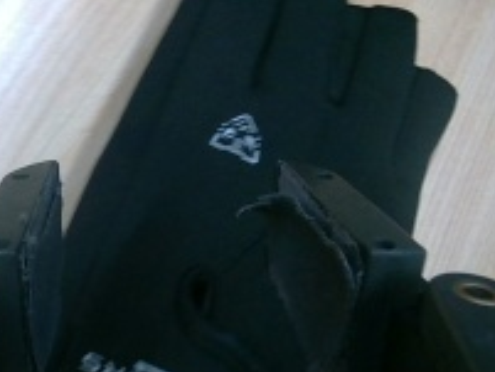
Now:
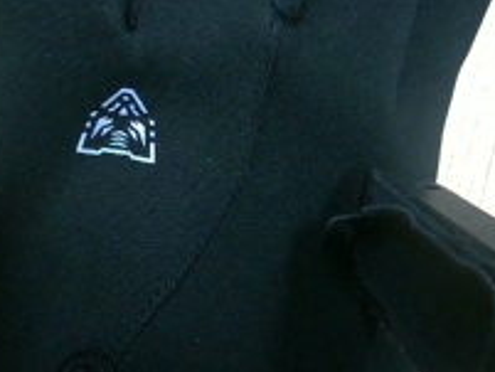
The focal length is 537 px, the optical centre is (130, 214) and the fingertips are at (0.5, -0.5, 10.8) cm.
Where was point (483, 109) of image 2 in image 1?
[446, 195]
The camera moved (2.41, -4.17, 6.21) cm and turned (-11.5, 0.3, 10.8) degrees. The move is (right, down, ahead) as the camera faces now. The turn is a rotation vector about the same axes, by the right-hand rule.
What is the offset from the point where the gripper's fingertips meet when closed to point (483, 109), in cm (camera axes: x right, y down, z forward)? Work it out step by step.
Match in image 1: (446, 195)
Lens distortion: small
Without the rotation = (446, 195) rotated by (11.5, -0.3, -10.8) degrees = (435, 24)
Parallax in y = 24 - 109 = -85 px
Pixels from centre = 24 - 214 = -190 px
Depth = (focal length × move down - pixels from centre × move ahead) / parallax = (537 × (-4.17) - (-190) × 6.21) / (-85) = (-2239.29 - (-1179.9)) / (-85) = -1059.39 / (-85) = 12.5 cm
Right of the camera = (x - centre x) × depth / focal length = (483 - 130) × 12.5 / 537 = 8.2 cm
Down from the camera = (y - centre y) × depth / focal length = (109 - 214) × 12.5 / 537 = -2.4 cm
Offset = (right, down, depth) - fingertips = (8.2, -2.4, 12.5) - (0.5, -0.5, 10.8) = (7.7, -1.9, 1.7) cm
If I closed now, would that point be between the fingertips? no
